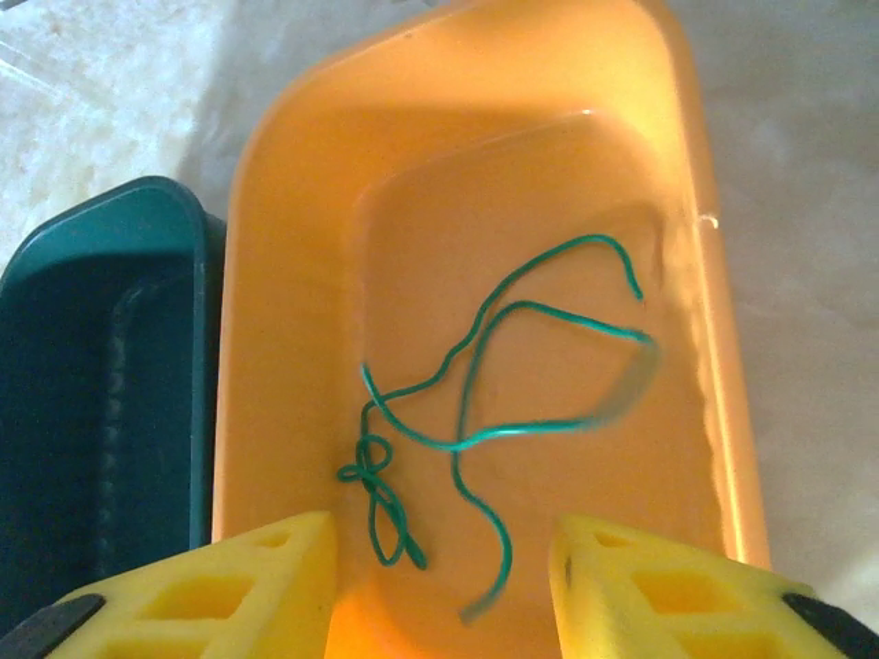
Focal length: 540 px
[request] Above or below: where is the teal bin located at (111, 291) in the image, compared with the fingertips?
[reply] Above
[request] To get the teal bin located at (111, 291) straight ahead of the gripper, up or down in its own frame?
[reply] Down
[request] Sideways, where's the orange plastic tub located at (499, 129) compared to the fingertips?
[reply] Right 0.024 metres
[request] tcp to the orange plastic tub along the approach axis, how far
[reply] Roughly 0.167 metres
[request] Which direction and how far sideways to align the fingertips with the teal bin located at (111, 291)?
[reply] Left 0.191 metres
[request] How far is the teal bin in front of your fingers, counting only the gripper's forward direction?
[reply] Roughly 0.225 metres
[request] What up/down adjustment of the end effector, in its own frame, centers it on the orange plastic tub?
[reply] Up 0.052 metres
